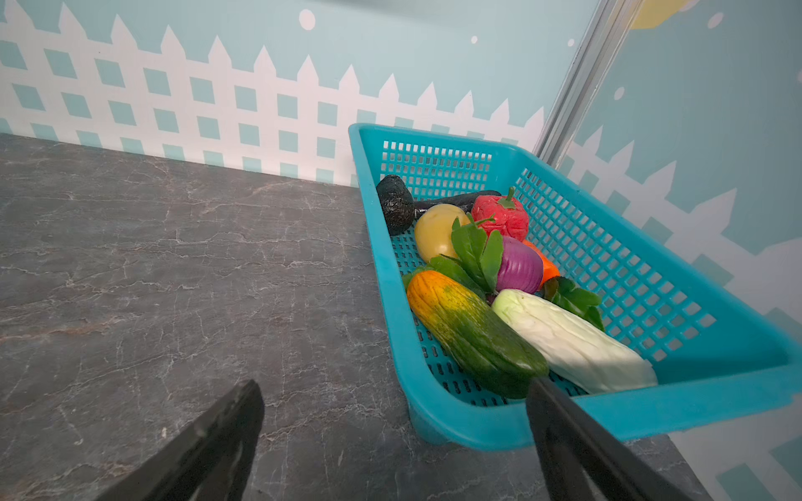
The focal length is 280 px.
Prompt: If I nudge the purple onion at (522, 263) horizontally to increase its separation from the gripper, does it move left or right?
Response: right

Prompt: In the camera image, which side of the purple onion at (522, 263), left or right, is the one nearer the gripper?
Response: left

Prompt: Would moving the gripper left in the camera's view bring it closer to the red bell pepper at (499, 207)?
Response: no

